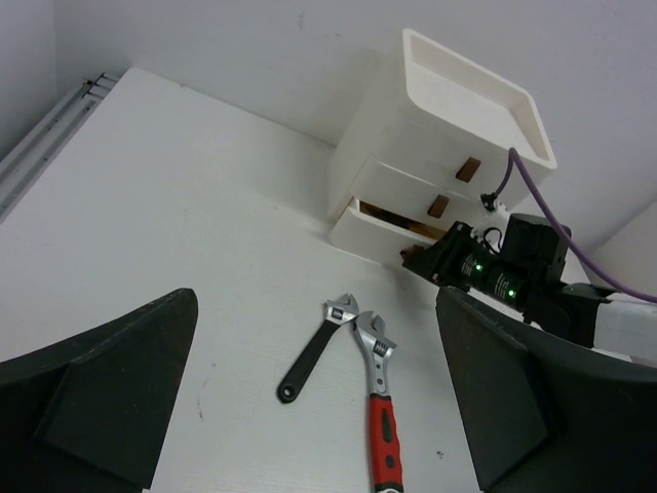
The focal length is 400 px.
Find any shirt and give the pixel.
The camera can't see the shirt from here.
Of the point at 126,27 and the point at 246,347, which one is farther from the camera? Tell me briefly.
The point at 126,27, by depth.
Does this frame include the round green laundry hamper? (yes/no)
No
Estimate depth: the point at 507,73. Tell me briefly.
Close to 72.0 cm.
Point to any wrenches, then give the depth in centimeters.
311,357, 48.7 cm
